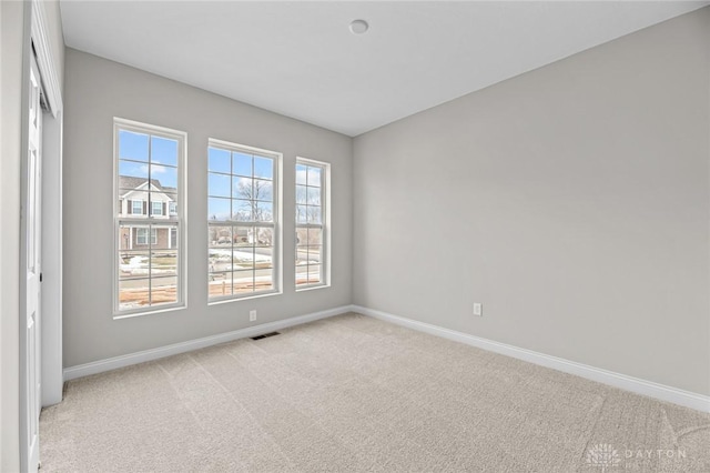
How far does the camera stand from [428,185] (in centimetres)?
400

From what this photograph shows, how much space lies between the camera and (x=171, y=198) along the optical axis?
3309 millimetres

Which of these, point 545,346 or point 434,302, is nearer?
point 545,346

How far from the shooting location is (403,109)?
3.99 m

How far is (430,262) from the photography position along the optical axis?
397 centimetres

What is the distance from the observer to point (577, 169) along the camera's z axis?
9.21 ft

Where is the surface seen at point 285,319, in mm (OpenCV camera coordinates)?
(-893, 1065, 4164)

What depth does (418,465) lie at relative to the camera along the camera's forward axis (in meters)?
1.73

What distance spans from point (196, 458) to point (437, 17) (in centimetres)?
323

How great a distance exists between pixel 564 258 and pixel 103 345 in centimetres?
415

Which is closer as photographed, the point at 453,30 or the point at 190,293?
the point at 453,30

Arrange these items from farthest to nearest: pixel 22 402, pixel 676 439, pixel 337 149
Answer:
pixel 337 149 > pixel 676 439 > pixel 22 402

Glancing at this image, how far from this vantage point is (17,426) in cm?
109

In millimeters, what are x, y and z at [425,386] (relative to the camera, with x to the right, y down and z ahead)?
(566, 1207, 2596)

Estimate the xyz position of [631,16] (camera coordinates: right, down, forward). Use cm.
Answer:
(201, -160, 235)

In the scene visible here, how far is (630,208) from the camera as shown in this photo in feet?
8.38

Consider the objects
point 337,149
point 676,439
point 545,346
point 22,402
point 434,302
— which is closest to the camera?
point 22,402

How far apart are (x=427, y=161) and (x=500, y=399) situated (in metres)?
2.68

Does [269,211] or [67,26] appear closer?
[67,26]

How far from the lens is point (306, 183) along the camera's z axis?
4.63 metres

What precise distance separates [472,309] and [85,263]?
371 cm

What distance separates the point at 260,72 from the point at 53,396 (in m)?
3.07

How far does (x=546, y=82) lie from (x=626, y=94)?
0.64 m
